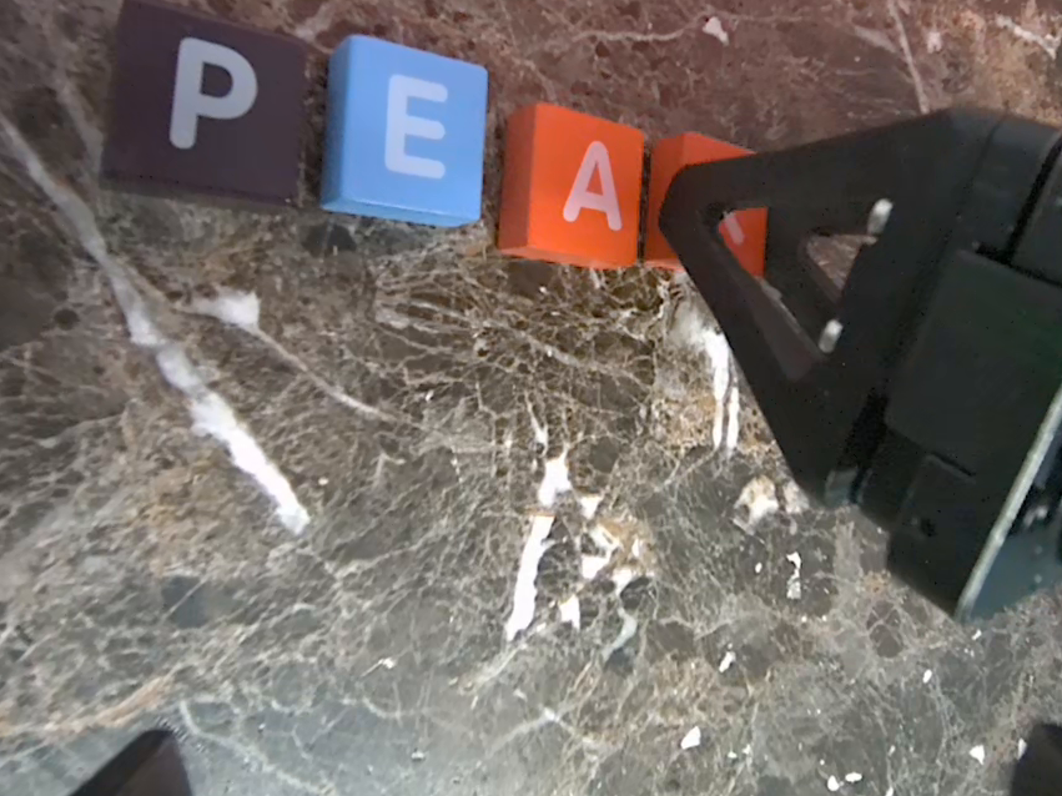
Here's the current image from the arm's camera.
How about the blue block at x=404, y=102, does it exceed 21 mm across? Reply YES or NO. YES
